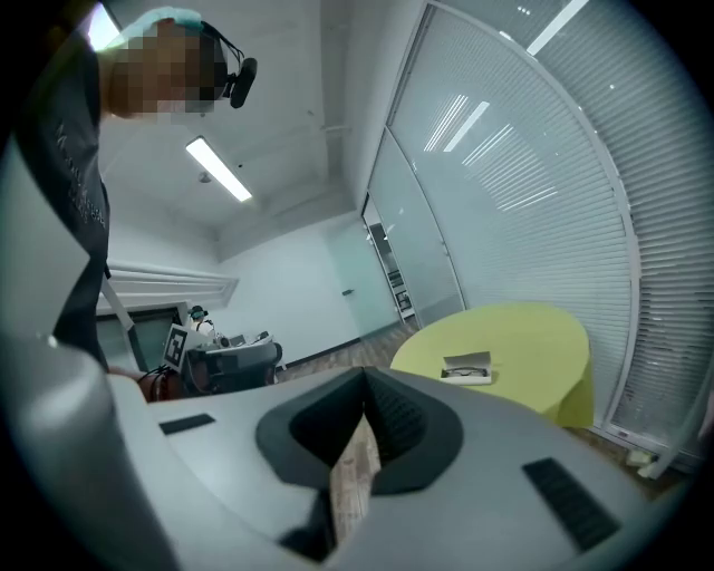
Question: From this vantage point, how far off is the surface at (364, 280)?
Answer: 3.25 m.

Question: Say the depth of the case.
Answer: 0.45 m.

